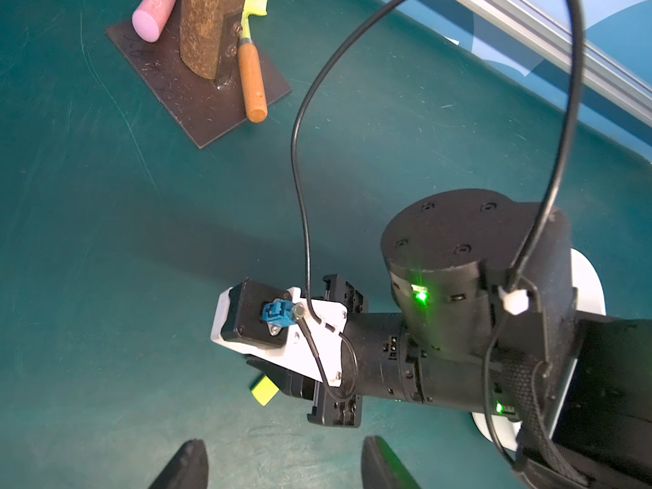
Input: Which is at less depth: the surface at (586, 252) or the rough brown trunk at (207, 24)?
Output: The rough brown trunk at (207, 24).
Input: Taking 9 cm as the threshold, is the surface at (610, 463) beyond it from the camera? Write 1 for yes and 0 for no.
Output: 1
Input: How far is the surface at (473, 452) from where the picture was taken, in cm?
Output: 36.5 cm.
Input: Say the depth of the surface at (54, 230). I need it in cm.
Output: 23.2 cm.
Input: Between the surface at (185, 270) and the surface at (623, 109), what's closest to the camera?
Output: The surface at (185, 270).
